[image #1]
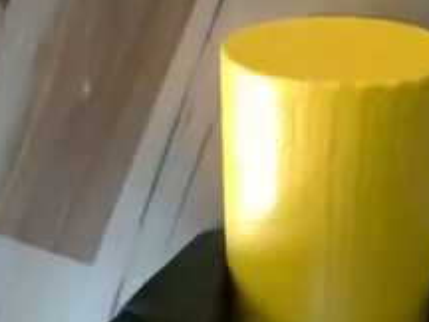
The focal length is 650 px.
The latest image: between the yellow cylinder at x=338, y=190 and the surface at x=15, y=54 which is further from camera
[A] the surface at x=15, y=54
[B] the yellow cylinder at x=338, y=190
A
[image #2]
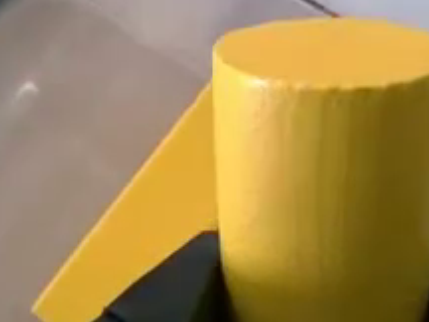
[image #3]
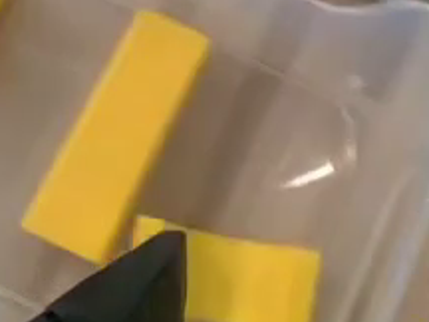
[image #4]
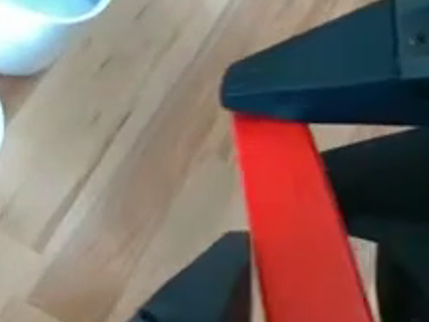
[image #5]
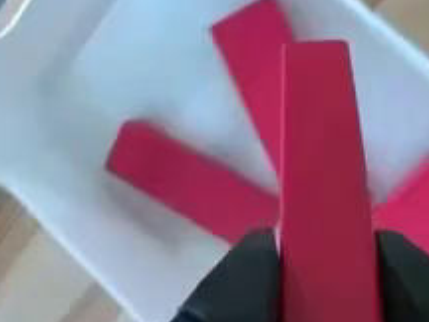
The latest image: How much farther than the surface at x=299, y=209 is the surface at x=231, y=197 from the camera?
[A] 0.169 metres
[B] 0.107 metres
A
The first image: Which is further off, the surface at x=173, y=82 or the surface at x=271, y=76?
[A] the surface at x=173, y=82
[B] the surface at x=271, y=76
A
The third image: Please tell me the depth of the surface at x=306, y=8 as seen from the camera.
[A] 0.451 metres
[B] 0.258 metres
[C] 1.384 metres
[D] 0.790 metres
B
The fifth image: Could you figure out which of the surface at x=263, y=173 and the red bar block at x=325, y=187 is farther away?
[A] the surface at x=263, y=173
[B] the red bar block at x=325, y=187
A
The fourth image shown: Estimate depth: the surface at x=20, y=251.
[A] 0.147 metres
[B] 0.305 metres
B
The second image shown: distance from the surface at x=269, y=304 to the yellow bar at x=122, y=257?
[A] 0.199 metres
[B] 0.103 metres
B
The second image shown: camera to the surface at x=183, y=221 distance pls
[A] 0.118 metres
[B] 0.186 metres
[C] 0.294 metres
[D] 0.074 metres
B
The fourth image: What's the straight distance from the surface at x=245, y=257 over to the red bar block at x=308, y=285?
0.010 metres.
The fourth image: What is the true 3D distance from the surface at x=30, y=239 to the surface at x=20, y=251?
0.007 metres.
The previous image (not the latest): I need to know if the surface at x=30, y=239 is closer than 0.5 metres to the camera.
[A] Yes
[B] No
A
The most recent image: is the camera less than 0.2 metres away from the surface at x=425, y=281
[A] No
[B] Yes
B
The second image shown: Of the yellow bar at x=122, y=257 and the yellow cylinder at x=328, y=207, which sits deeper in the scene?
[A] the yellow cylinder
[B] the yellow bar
B
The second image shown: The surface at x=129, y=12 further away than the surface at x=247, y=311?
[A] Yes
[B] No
A
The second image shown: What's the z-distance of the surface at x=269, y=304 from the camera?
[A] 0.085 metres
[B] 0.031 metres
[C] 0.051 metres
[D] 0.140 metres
A
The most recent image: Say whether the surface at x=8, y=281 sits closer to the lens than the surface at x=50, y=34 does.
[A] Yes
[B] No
B
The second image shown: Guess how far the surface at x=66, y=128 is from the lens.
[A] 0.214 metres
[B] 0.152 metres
A
